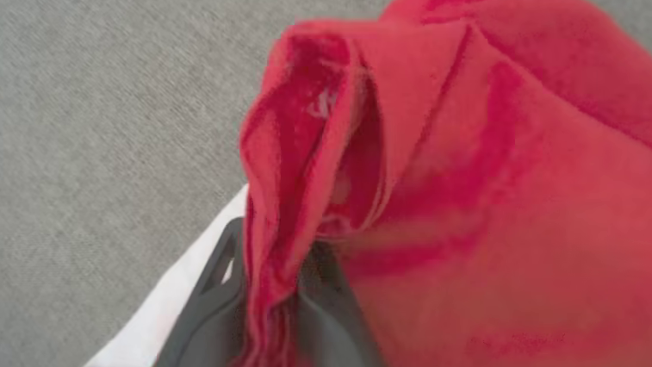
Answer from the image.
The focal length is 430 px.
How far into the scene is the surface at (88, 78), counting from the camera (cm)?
15 centimetres
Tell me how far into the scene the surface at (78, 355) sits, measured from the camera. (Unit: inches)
6 inches
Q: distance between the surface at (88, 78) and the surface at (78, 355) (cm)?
10 centimetres
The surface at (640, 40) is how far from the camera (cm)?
12 centimetres
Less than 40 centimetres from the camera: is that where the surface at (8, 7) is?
yes
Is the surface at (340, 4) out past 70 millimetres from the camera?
yes
